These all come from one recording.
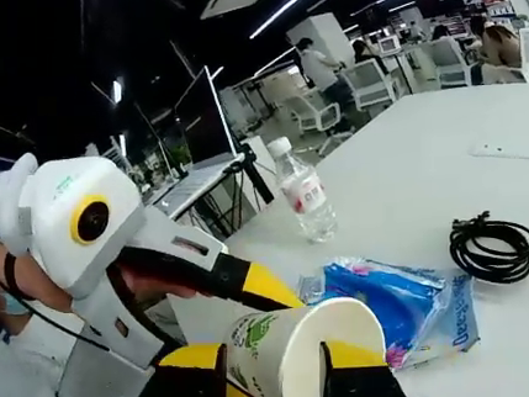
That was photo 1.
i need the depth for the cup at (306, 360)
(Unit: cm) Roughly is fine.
9 centimeters.
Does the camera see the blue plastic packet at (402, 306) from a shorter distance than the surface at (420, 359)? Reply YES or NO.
NO.
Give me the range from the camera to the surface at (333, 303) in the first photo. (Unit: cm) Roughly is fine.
11 centimeters.
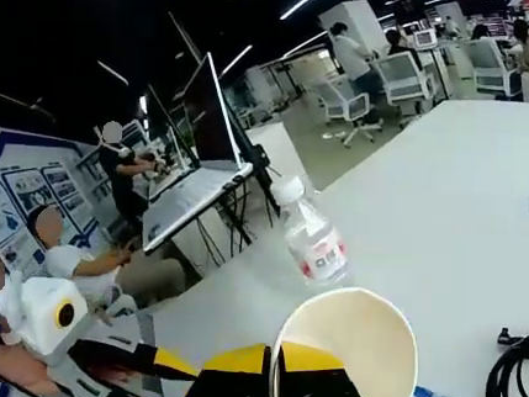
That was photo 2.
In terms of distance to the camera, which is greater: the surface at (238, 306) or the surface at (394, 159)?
The surface at (394, 159).
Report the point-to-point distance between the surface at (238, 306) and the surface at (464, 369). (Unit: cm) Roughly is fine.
34 centimeters.
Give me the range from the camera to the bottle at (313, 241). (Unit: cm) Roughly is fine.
26 centimeters.
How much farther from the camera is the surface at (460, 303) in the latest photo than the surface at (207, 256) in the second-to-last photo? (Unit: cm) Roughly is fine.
5 centimeters.
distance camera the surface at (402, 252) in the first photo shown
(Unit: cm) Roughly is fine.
30 centimeters.
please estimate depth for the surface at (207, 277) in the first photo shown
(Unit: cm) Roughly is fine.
15 centimeters.
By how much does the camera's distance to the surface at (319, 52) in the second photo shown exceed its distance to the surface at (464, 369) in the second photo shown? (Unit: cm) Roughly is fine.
426 centimeters.
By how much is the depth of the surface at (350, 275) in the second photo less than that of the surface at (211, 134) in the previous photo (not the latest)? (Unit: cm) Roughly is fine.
34 centimeters.
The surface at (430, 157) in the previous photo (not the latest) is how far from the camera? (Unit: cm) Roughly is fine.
45 centimeters.
